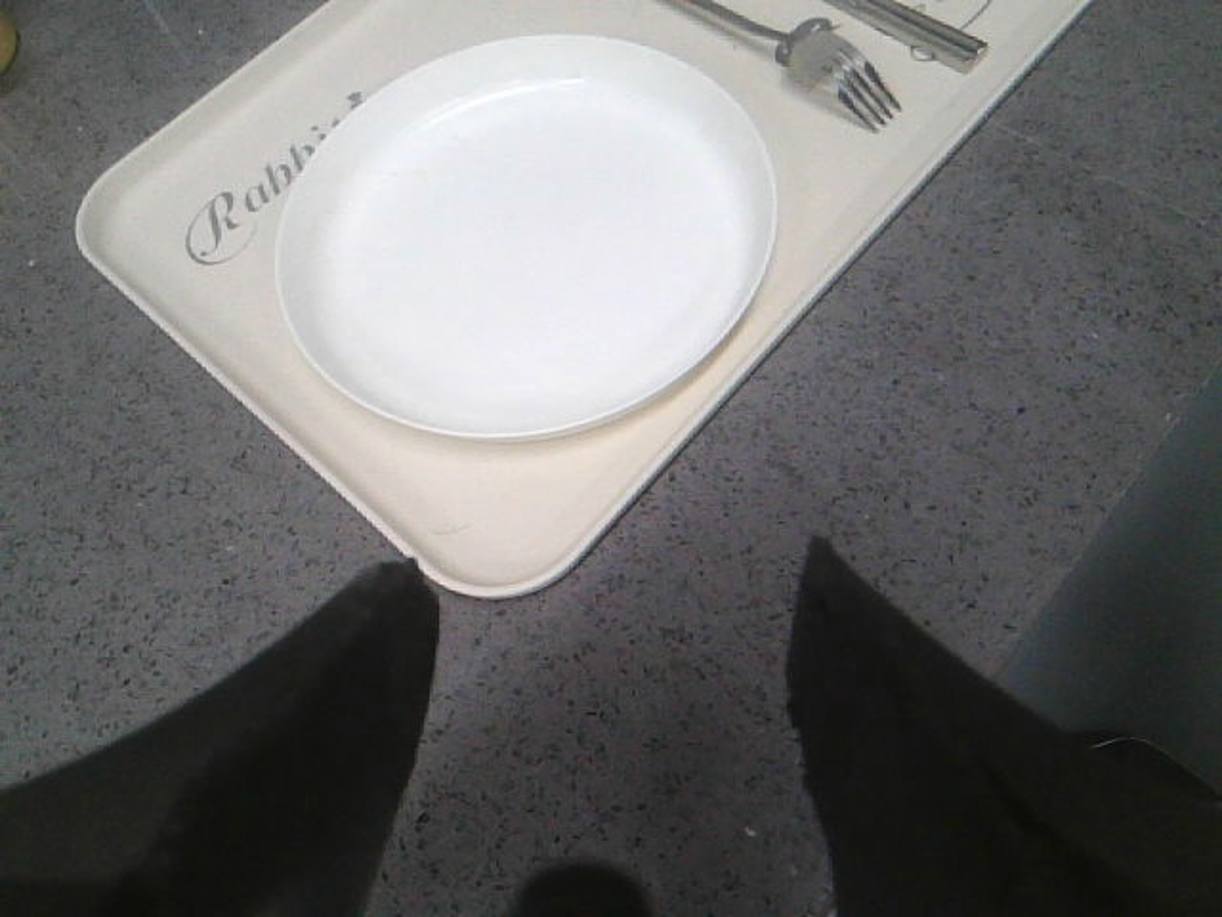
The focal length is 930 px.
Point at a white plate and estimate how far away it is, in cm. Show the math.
Position in the image: (520, 243)
Edges: (287, 318), (767, 157)
Span in pixels = sqrt((767 - 287)^2 + (318 - 157)^2) = 506 px
Real span ≈ 18.4 cm
Distance = focal length * real span / span in pixels = 930 * 18.4 / 506 = 33.8 cm
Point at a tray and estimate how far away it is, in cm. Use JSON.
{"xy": [493, 516], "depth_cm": 30.9}
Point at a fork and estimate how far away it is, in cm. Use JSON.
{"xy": [821, 58], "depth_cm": 37.9}
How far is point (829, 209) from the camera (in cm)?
35.2
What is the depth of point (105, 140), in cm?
42.2
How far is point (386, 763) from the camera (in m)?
0.10
